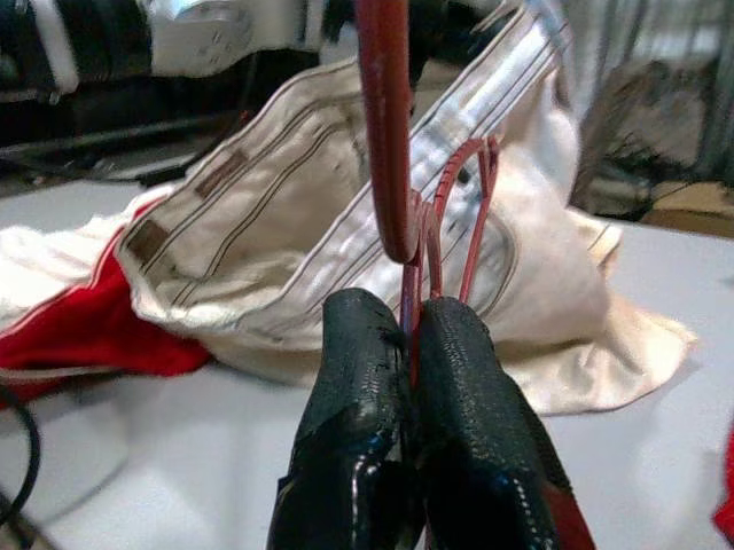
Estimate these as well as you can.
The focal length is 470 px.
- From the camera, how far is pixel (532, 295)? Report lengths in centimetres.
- 31.7 cm
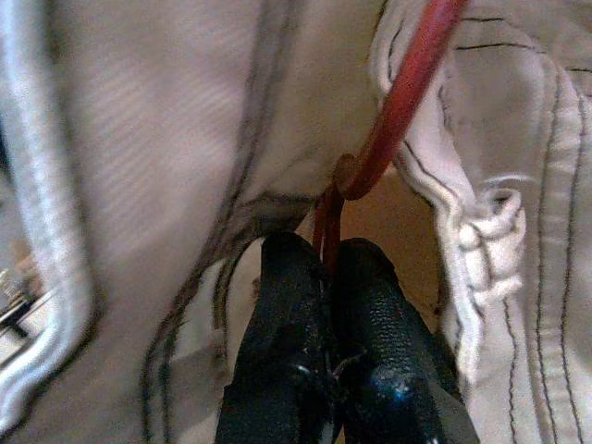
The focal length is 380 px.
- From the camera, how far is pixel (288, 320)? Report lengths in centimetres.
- 6.1 cm
